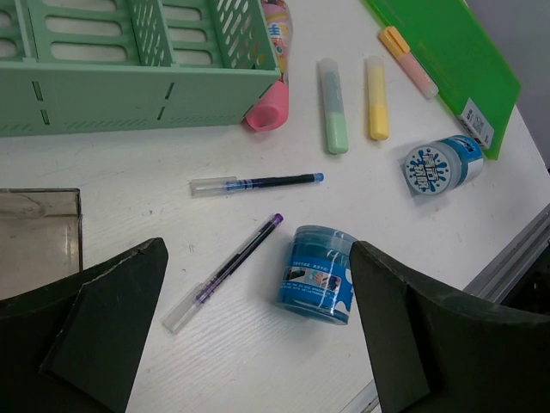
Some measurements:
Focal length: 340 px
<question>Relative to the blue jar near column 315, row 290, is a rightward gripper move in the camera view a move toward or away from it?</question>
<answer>toward</answer>
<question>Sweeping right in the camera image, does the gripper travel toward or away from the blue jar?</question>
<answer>toward</answer>
